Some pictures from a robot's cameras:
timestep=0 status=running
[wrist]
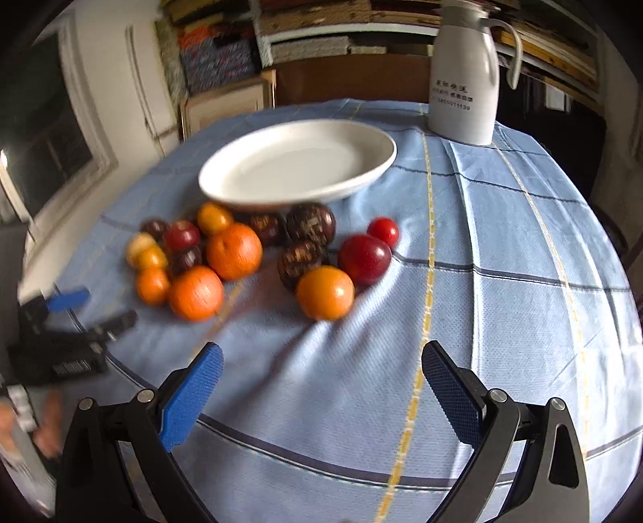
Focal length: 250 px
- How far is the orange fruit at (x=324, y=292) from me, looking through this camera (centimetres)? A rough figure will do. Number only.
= 15
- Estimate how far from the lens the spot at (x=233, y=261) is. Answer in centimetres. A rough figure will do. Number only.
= 18
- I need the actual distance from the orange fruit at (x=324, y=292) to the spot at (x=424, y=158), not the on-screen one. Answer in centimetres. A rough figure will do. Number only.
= 29
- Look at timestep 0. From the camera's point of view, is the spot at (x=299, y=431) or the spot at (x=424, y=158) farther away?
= spot at (x=424, y=158)
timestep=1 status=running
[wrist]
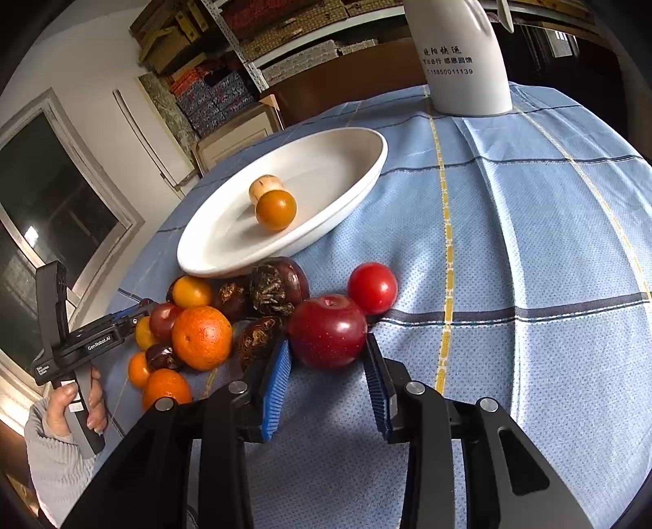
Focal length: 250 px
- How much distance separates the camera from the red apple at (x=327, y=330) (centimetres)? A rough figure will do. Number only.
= 11
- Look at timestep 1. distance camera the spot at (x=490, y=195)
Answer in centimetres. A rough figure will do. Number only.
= 16
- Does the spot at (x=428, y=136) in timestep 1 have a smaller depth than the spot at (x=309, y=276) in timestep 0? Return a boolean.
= false
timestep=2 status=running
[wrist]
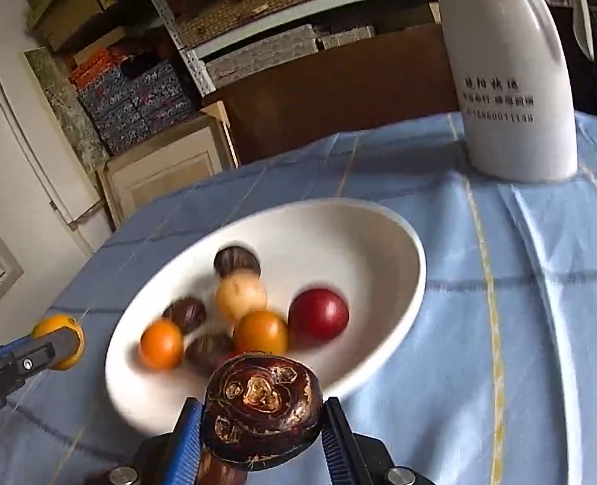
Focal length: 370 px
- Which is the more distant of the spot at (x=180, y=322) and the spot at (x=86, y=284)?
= spot at (x=86, y=284)
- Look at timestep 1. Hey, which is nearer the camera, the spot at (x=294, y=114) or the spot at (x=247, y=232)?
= spot at (x=247, y=232)
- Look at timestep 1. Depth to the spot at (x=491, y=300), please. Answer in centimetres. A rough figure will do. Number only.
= 12
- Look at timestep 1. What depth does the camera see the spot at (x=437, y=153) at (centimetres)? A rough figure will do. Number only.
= 23
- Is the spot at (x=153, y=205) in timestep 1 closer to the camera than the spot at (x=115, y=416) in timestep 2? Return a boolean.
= false
